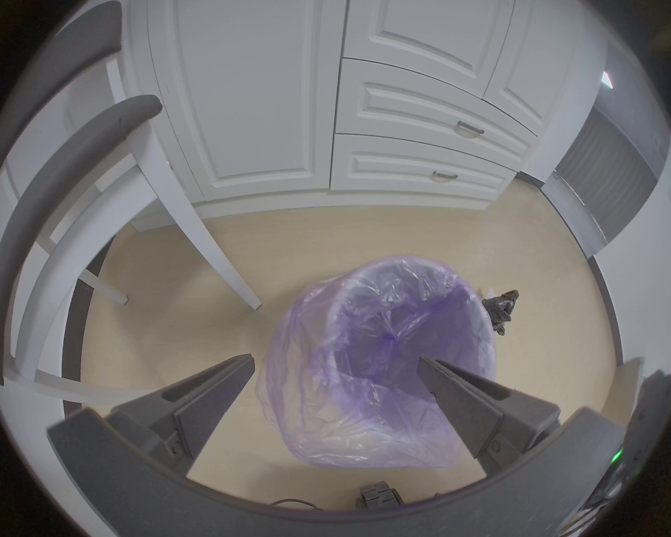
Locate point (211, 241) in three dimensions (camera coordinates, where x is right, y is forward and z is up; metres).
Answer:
(-0.165, 0.213, 0.037)

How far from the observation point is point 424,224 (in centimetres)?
62.5

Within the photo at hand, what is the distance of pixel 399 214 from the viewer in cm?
63.9

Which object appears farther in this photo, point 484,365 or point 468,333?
point 468,333

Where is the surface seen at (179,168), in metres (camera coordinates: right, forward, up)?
(-0.433, 0.365, 0.281)

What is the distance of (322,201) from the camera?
600 mm

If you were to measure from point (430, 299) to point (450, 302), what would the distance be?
32 millimetres

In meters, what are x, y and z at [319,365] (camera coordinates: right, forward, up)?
(-0.015, 0.170, -0.097)

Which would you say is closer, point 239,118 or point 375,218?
point 239,118

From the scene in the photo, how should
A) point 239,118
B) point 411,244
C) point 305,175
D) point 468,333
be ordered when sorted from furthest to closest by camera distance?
point 411,244 → point 305,175 → point 239,118 → point 468,333

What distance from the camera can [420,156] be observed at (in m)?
0.463

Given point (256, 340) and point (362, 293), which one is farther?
point (256, 340)

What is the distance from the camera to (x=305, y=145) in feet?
1.336

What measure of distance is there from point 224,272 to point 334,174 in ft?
1.339

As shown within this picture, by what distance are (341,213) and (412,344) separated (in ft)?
1.558

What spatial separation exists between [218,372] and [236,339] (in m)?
0.388

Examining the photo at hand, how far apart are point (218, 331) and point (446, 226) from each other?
2.733ft

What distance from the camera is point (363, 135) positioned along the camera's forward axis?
1.315ft

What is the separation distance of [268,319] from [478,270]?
698 mm

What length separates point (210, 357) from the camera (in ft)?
1.164

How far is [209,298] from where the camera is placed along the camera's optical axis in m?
0.427

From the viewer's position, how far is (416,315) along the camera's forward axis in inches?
10.94

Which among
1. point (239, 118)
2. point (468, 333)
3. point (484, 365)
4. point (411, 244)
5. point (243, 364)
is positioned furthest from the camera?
point (411, 244)
